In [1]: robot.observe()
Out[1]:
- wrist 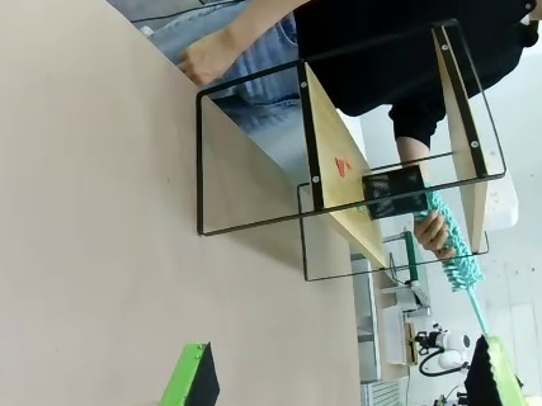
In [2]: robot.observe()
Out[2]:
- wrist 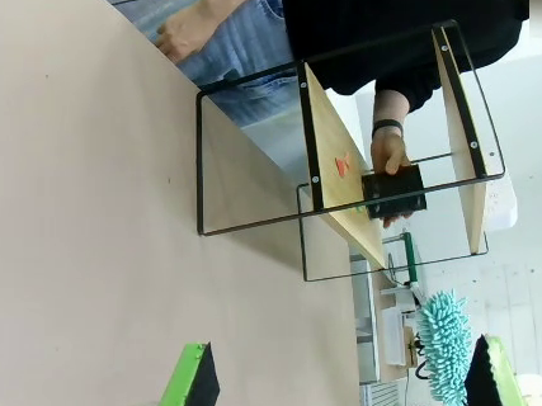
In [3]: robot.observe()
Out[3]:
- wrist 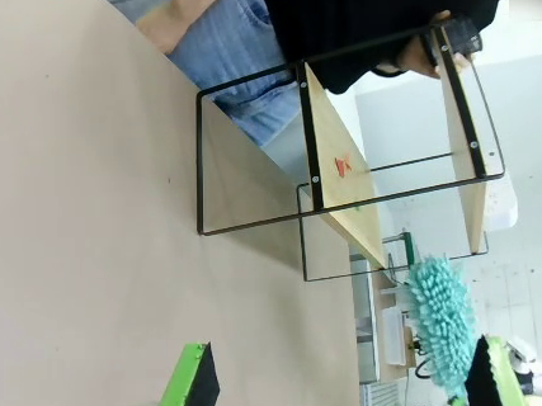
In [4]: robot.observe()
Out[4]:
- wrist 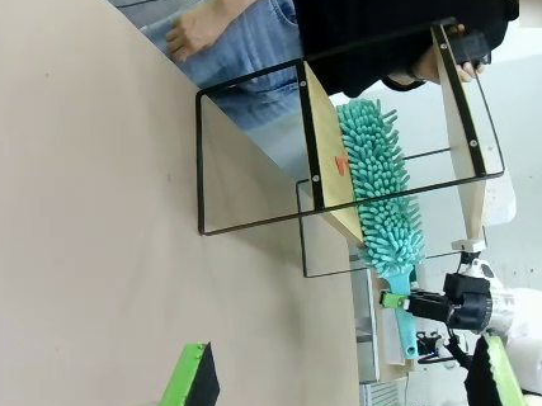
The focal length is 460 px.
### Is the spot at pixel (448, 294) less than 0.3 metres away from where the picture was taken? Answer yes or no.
no

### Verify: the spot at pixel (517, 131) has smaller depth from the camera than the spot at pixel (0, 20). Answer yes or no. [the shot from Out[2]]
no

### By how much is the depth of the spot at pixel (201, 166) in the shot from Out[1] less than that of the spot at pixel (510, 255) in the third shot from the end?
2.630 metres

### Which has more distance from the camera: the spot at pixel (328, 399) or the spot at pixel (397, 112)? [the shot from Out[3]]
the spot at pixel (397, 112)

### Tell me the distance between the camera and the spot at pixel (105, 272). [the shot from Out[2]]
0.395 metres

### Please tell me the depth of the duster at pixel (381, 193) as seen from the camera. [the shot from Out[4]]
0.676 metres

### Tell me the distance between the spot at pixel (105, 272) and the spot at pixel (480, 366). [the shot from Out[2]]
0.347 metres

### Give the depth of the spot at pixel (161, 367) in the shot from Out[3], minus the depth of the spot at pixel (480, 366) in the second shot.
0.318 metres

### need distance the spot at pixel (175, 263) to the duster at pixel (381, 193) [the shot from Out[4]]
0.333 metres

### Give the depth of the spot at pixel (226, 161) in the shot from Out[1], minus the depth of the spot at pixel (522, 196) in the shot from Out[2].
-2.625 metres

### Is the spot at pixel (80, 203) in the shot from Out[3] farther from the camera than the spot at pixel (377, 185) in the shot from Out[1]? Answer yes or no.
no

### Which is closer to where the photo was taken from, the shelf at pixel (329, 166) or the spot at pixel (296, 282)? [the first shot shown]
the shelf at pixel (329, 166)

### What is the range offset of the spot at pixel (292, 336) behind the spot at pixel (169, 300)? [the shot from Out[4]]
0.309 metres

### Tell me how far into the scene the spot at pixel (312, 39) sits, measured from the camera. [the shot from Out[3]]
0.765 metres

